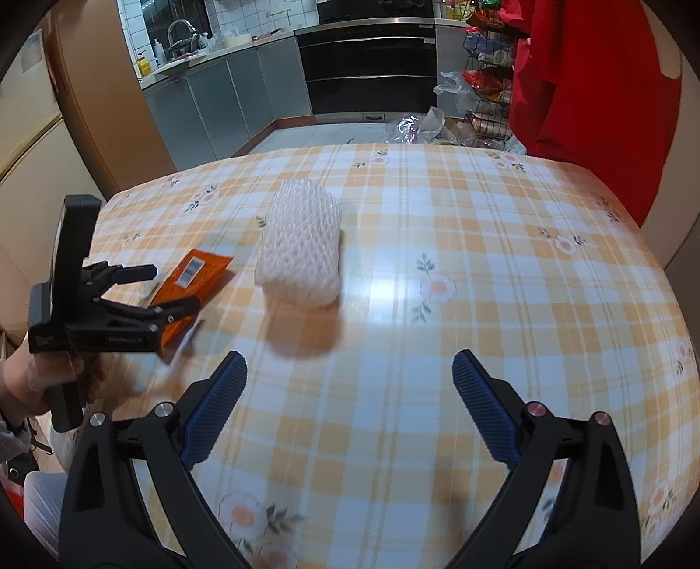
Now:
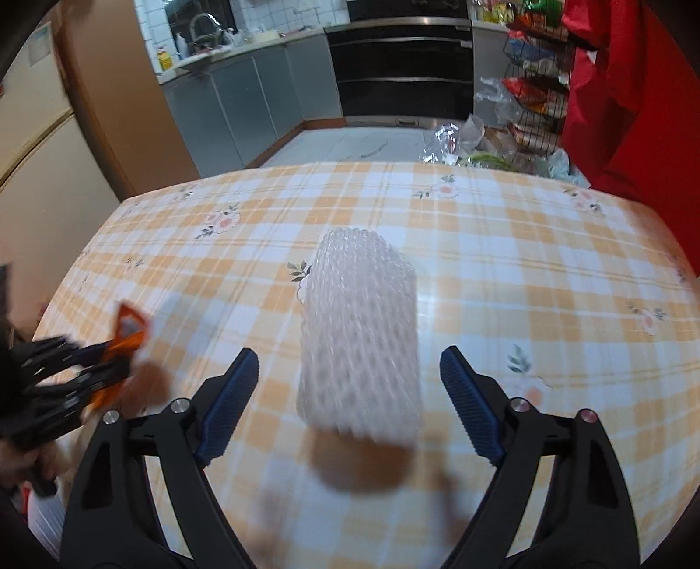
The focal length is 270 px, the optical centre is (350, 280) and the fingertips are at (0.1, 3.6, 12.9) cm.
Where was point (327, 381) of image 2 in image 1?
[272, 254]
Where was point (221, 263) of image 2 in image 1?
[206, 223]
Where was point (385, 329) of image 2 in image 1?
[312, 230]
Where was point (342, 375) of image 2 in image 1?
[281, 250]
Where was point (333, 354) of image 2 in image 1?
[277, 240]
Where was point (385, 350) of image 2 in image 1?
[311, 240]
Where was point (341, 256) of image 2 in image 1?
[286, 192]
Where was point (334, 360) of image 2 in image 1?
[277, 243]
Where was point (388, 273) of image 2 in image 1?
[319, 202]
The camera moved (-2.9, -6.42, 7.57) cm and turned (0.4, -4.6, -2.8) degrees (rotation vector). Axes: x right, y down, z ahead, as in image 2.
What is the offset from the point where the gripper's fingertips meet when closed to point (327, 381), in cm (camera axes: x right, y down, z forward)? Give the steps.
Match in image 1: (272, 254)
Lens distortion: small
Corrected for the turn = (272, 254) rotated by (-0.4, 4.6, 2.8) degrees = (296, 253)
Shift in y = 253 - 381 = -128 px
Pixels from centre = 253 - 280 = -27 px
Depth = (focal length · move down - pixels from centre · move ahead) / shift = (270 · (-6.42) - (-27) · 7.57) / (-128) = (-1733.4 - (-204.39)) / (-128) = -1529.01 / (-128) = 11.9 cm
Right of the camera ≈ -1.1 cm
Down from the camera ≈ 4.8 cm
From the fingertips = (right, down, depth) - fingertips = (-1.1, 4.8, 11.9) - (0.1, 3.6, 12.9) = (-1.2, 1.2, -1.0) cm
Is that point where the fingertips would close? yes
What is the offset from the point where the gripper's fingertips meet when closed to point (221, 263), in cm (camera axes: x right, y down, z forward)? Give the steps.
Match in image 1: (206, 223)
Lens distortion: too large to triangulate
Depth by eye ≈ 25.4 cm
Right of the camera ≈ -13.2 cm
Down from the camera ≈ -1.7 cm
From the fingertips = (right, down, depth) - fingertips = (-13.2, -1.7, 25.4) - (0.1, 3.6, 12.9) = (-13.3, -5.3, 12.5) cm
Is that point where the fingertips would close? no
